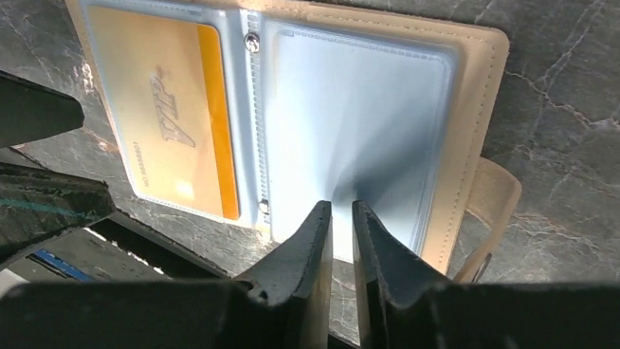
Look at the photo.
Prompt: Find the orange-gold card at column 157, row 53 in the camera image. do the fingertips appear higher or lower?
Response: Lower

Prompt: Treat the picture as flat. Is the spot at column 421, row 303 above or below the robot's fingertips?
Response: Below

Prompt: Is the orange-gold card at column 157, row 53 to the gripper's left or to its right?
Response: Left

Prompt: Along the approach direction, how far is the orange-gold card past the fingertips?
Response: Approximately 4.1 cm

